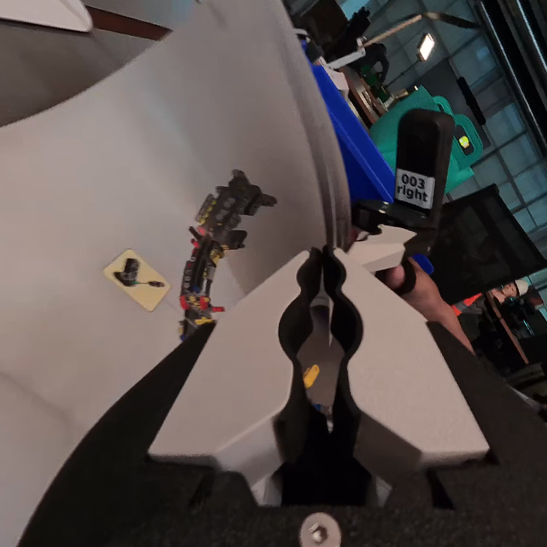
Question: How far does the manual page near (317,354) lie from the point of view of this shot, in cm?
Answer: Roughly 30.7 centimetres.

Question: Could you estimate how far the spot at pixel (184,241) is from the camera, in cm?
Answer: Roughly 25.2 centimetres.

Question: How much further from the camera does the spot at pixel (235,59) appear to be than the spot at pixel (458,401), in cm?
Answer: Roughly 11.9 centimetres.

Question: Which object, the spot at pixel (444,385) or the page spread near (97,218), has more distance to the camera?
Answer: The page spread near (97,218).

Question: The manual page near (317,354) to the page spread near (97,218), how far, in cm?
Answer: Roughly 19.5 centimetres.

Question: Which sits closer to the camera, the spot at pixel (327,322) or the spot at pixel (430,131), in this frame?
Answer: The spot at pixel (430,131).

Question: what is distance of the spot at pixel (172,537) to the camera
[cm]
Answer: Roughly 5.0 centimetres.

